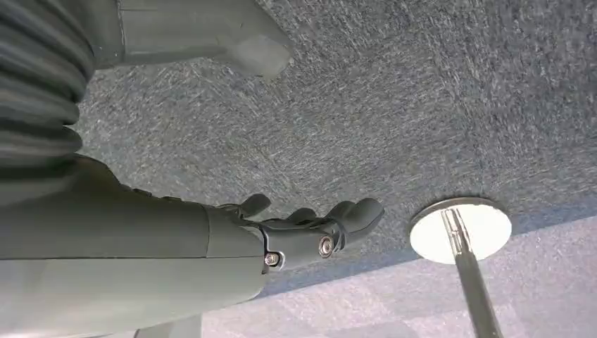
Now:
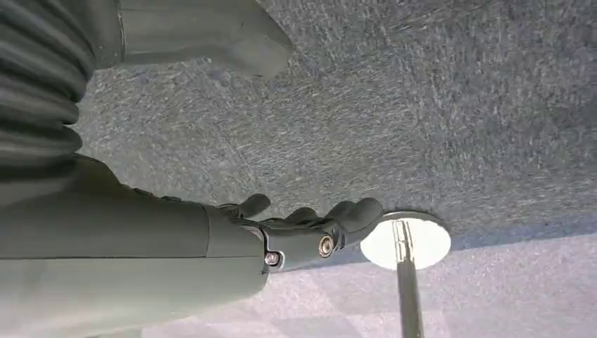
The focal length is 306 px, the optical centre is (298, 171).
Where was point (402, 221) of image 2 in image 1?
[452, 209]
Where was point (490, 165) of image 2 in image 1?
[545, 133]
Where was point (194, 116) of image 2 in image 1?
[223, 131]
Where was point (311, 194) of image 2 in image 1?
[351, 194]
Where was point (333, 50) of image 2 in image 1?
[354, 38]
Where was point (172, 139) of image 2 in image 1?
[204, 158]
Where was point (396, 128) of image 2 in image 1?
[432, 109]
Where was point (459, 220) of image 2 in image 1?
[517, 200]
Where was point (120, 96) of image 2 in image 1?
[151, 122]
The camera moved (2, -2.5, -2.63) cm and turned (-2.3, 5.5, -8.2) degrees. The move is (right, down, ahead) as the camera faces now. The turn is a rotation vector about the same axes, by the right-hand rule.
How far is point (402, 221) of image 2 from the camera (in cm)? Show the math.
Same point in image 1: (452, 209)
Lens distortion: small
Without the rotation = (452, 209) rotated by (2.3, -5.5, 8.2) degrees = (410, 214)
Parallax in x = 410 − 402 = 8 px, too small to triangulate
Estimated depth ≈ 93.7 cm
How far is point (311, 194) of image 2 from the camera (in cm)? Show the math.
Same point in image 1: (351, 194)
Lens distortion: small
Without the rotation = (351, 194) rotated by (2.3, -5.5, 8.2) degrees = (318, 187)
Parallax in x = 318 − 311 = 7 px, too small to triangulate
Estimated depth ≈ 94.9 cm
